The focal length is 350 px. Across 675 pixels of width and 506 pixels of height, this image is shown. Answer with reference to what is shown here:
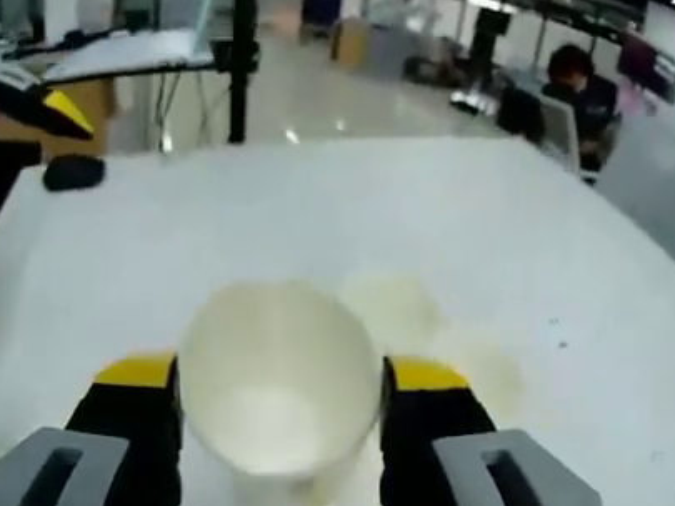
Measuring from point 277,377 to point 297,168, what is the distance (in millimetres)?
455

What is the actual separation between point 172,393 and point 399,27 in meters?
5.75

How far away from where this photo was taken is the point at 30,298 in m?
0.24

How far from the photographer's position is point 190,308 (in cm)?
29.0

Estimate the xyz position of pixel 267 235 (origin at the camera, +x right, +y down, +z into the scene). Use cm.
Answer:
(-7.8, -1.9, 39.1)

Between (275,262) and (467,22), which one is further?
(467,22)

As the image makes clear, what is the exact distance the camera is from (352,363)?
11.2 centimetres

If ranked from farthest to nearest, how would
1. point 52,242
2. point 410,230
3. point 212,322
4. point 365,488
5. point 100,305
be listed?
point 410,230
point 52,242
point 100,305
point 365,488
point 212,322

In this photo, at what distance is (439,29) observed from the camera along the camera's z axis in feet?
14.82

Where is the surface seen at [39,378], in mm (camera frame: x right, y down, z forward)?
(-222, 111, 190)

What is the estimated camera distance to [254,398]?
0.10 m

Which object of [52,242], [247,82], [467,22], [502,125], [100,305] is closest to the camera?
[100,305]

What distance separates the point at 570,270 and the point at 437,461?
511 millimetres

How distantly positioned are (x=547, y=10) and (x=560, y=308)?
5490mm

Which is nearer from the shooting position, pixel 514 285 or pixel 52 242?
pixel 52 242

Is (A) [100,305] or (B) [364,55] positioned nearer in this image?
(A) [100,305]

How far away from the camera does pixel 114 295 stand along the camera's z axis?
276 mm

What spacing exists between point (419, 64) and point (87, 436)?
552.1 centimetres

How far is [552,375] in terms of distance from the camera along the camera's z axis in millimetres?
302

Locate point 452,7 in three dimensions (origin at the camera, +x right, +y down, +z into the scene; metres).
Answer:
(1.957, -3.628, 4.284)

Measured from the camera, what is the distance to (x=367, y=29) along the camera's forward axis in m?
4.39

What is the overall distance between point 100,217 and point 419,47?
17.516ft

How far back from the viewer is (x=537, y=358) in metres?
0.32
